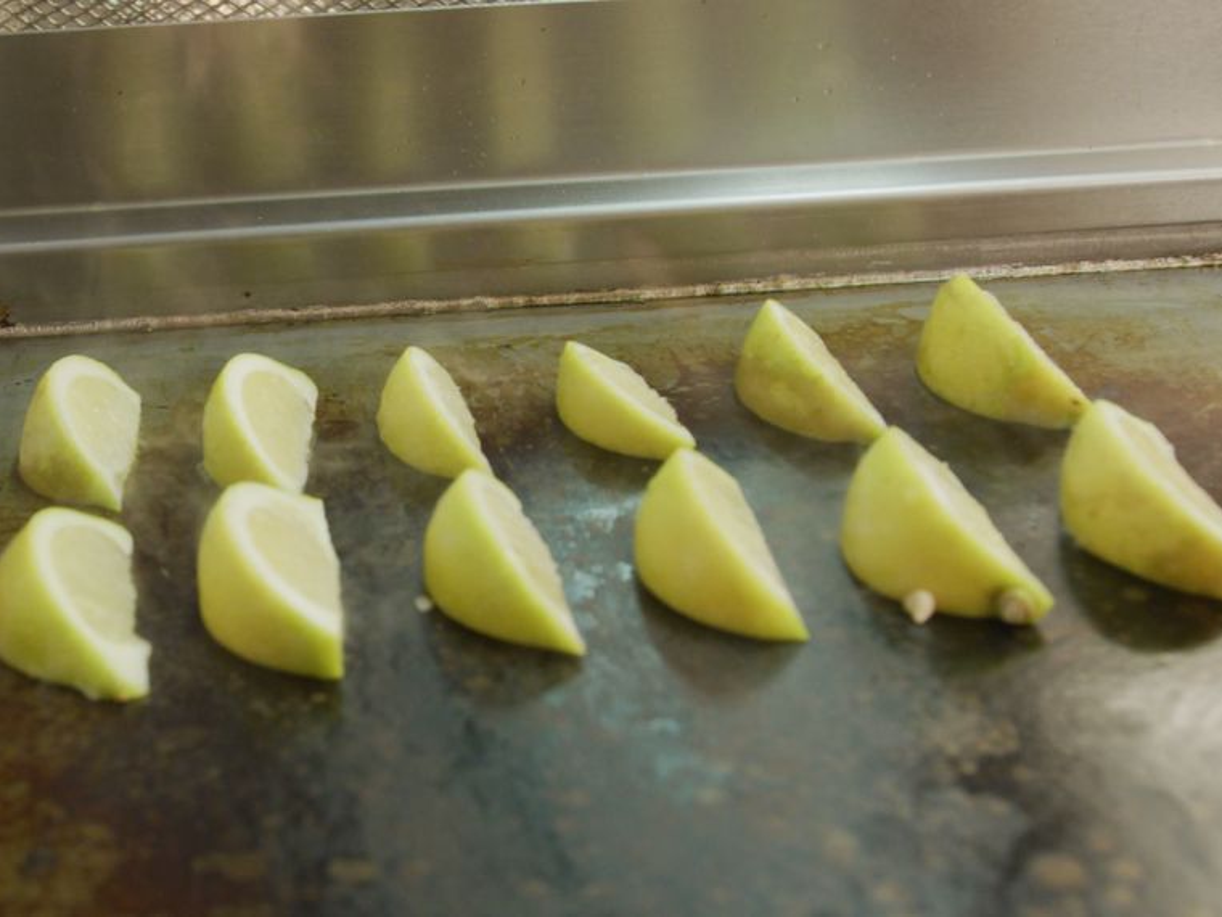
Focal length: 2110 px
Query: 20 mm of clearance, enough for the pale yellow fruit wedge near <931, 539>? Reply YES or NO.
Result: NO
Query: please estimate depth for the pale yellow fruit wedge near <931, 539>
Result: 555 mm
